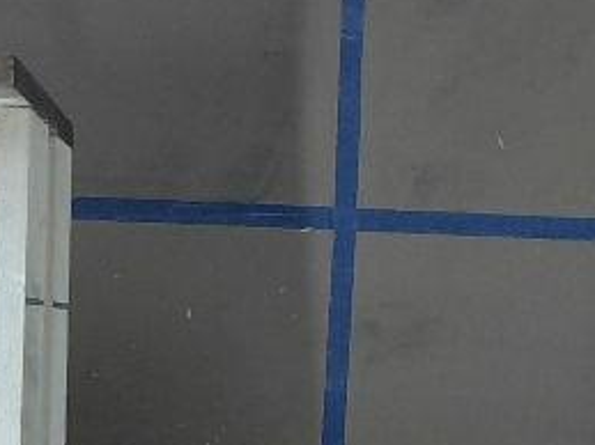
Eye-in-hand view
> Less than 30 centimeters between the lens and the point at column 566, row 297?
no
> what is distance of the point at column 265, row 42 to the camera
46.1 centimeters
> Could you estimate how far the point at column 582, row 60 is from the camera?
46.2 centimeters
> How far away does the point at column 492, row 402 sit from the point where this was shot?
46.5 centimeters
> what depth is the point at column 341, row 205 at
46.3 centimeters
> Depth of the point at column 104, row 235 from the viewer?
46.3 centimeters
